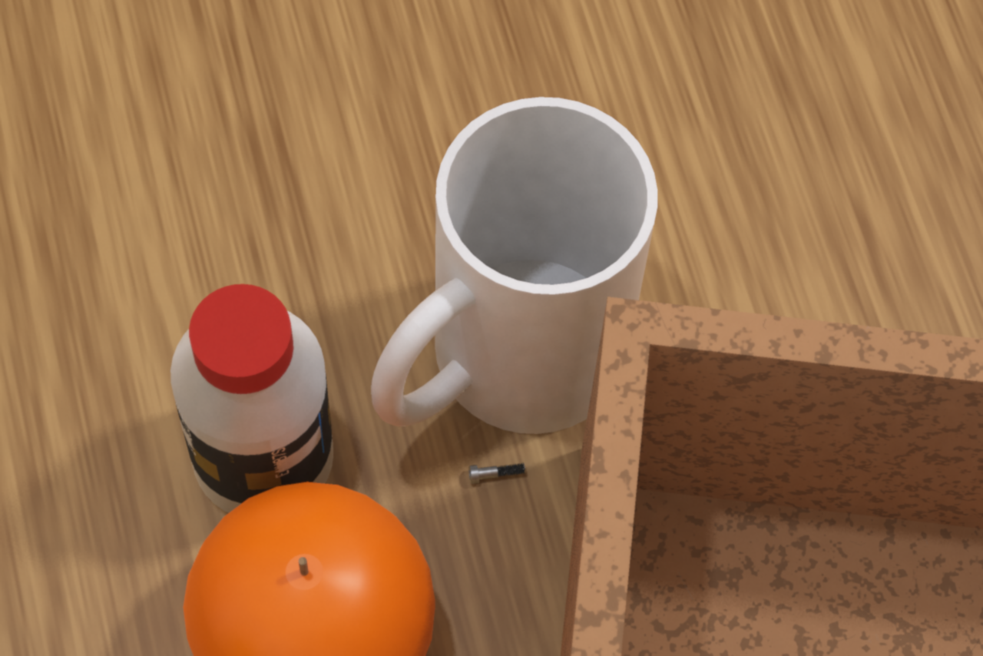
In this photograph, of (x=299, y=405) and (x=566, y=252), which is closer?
(x=299, y=405)

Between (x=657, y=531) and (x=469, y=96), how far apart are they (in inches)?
6.97

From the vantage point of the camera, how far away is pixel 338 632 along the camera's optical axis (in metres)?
0.66

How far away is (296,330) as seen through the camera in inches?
27.07

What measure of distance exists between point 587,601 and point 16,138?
30.6 centimetres

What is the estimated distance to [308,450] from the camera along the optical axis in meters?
0.71

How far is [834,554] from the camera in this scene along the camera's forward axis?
0.74 metres

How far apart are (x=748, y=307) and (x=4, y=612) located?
0.27m

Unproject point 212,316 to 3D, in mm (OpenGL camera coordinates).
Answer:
(-82, 4, -668)

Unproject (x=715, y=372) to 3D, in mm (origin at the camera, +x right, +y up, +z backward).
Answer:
(65, -13, -660)

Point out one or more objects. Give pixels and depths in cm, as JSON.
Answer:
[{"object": "bottle", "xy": [251, 396], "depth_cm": 67.4}]

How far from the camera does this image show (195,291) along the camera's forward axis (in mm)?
782

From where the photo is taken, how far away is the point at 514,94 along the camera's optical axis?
0.82 meters

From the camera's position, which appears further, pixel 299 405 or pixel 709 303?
pixel 709 303

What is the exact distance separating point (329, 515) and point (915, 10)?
0.31m

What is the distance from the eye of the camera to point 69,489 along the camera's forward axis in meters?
0.75

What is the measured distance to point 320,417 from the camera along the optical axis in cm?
70.5

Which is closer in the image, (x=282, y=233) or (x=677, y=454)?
(x=677, y=454)
